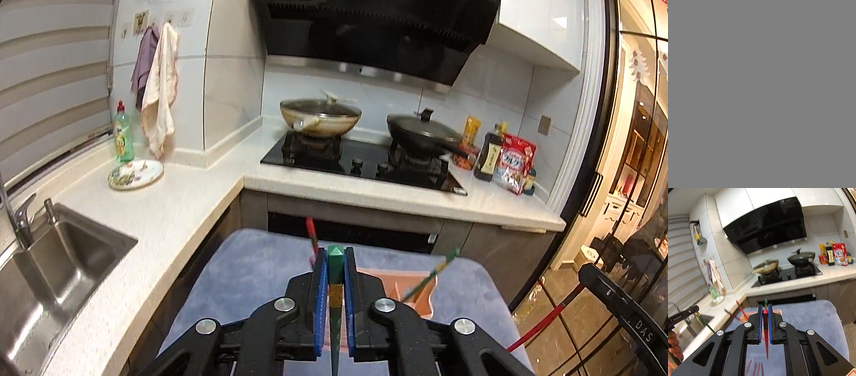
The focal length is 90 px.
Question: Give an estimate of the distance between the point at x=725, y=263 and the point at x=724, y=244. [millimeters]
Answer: about 247 mm

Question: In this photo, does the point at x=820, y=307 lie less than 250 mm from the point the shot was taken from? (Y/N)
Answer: N

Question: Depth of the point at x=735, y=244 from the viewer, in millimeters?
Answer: about 1136 mm

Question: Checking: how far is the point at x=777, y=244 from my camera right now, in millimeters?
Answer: about 1109 mm

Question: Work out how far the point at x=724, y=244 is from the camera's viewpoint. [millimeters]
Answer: about 931 mm

